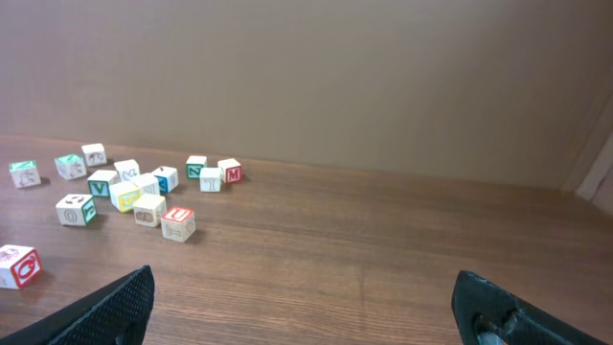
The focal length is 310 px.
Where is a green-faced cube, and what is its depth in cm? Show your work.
Position in the image: (75, 207)
Endpoints: (76, 195), (76, 225)
Size in the image = 225 - 195 = 30 px
Actual size ≈ 3.9 cm
Distance = focal length × actual size / size in the image = 310 × 3.9 / 30 = 40.3 cm
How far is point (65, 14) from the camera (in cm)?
53.6
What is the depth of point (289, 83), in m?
0.573
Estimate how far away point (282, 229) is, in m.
0.432
